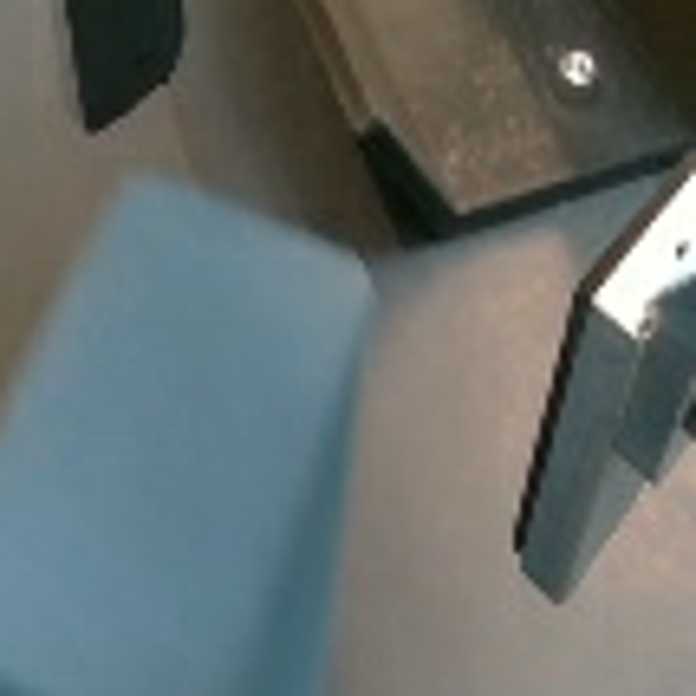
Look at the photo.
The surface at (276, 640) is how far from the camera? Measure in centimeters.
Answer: 10.1 cm.
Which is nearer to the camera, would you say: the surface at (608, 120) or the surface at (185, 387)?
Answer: The surface at (185, 387).
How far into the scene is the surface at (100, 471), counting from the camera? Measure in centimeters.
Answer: 10.0 cm.
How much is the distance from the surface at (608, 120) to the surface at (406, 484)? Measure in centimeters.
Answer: 10.2 cm.
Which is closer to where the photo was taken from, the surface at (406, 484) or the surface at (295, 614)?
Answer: The surface at (295, 614).
